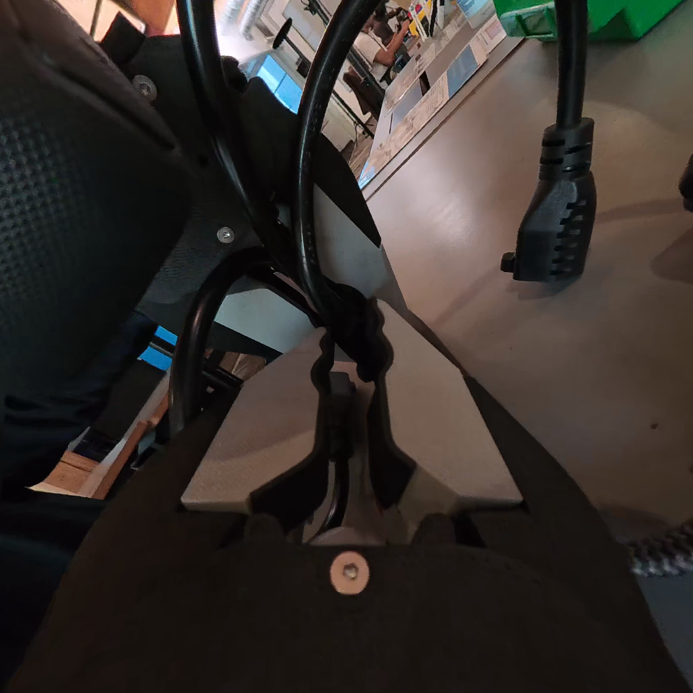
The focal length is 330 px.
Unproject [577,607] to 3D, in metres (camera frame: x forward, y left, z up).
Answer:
(0.047, -0.032, -0.036)

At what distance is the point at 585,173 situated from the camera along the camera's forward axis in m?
0.13

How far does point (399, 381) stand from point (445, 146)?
42.2 centimetres

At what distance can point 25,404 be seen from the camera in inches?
11.86

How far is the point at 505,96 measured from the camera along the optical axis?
1.154 ft

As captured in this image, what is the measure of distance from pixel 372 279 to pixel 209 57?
0.09 metres

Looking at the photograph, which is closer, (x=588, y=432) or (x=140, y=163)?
(x=140, y=163)

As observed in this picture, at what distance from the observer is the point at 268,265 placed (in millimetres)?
132

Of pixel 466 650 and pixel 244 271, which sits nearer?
pixel 466 650

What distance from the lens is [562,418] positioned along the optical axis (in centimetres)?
12.9

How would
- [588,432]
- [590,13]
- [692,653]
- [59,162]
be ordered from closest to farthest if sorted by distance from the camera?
[59,162], [692,653], [588,432], [590,13]

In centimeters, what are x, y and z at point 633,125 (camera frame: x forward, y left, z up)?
(18.5, -16.0, 12.4)

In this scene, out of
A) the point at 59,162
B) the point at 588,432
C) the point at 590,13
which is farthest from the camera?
the point at 590,13

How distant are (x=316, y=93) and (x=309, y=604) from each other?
12.0 cm

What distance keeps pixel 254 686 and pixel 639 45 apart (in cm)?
36.8

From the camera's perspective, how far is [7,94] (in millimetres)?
32

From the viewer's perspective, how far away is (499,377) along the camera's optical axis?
0.16m

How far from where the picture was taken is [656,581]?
0.09 metres

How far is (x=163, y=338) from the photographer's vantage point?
54.53 inches

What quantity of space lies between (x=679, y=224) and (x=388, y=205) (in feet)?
1.19

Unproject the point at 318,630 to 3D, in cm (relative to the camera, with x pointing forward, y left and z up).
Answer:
(4.4, 0.4, -3.7)

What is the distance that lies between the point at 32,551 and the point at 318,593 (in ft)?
1.25
